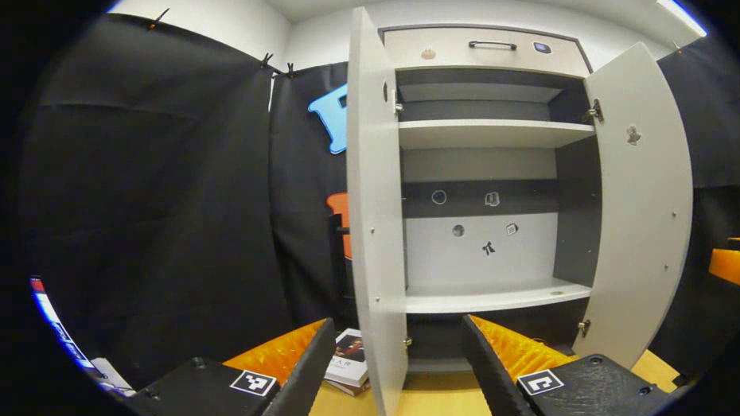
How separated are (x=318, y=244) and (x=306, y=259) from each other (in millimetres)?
97

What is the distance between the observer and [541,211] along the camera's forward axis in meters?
0.633

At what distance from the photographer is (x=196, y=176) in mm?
759

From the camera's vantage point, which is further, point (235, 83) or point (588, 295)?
point (235, 83)

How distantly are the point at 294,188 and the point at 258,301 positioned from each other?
0.583 m

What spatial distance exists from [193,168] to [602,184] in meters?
1.181

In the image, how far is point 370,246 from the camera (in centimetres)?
28.5

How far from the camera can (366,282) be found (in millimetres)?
264

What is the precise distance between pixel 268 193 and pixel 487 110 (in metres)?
0.935

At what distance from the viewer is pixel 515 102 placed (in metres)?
0.610

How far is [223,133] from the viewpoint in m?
0.848

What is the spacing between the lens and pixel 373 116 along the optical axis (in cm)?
30.8

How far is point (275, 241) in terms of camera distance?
3.507ft

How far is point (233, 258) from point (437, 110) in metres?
0.946

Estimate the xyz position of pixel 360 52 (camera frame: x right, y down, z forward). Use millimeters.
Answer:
(-18, -209, 249)

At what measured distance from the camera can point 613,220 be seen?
31.2cm

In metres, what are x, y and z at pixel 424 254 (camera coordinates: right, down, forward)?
(0.157, 0.153, 0.715)

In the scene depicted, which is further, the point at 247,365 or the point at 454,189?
the point at 454,189

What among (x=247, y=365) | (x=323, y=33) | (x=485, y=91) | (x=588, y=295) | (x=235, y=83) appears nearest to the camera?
(x=247, y=365)

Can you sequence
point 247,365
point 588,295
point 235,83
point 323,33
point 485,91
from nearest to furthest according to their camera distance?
1. point 247,365
2. point 588,295
3. point 485,91
4. point 235,83
5. point 323,33

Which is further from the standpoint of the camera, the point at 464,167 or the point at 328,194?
the point at 328,194

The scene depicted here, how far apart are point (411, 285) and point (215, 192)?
79.1 cm

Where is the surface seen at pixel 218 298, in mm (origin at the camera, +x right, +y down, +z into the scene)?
(-602, 387, 804)
